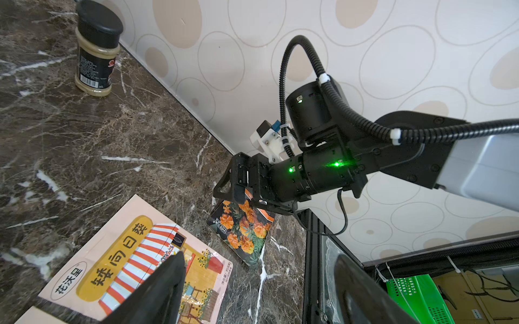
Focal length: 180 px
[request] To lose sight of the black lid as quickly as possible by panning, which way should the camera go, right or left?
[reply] right
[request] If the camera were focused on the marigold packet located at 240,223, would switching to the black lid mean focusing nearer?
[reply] yes
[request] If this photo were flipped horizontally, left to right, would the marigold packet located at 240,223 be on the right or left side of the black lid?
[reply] left
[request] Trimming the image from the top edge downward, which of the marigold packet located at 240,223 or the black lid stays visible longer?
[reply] the marigold packet
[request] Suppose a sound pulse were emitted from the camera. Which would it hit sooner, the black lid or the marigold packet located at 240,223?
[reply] the black lid
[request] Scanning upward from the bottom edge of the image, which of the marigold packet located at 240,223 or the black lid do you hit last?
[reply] the black lid
